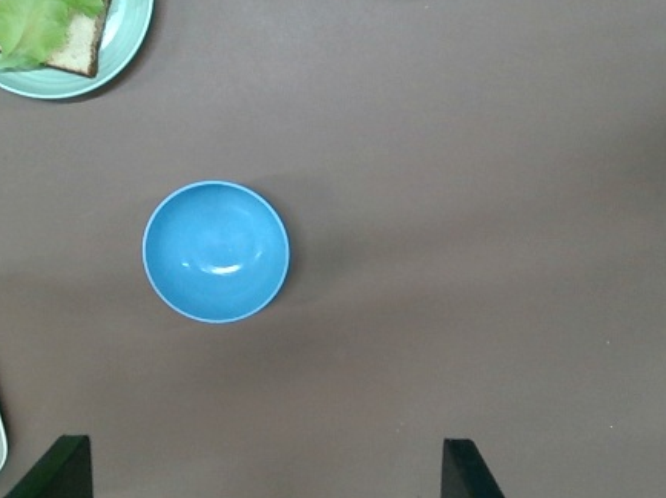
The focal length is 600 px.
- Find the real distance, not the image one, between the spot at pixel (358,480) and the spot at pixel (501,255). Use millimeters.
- 292 mm.
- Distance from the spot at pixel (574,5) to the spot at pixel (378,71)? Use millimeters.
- 200 mm.
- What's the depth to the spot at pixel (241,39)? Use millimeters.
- 560 mm.
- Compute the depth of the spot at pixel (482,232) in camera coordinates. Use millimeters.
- 615 mm.
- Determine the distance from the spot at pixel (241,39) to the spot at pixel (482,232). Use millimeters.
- 308 mm.
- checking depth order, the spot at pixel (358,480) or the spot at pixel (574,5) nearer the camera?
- The spot at pixel (574,5).
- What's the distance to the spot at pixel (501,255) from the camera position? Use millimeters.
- 621 mm.
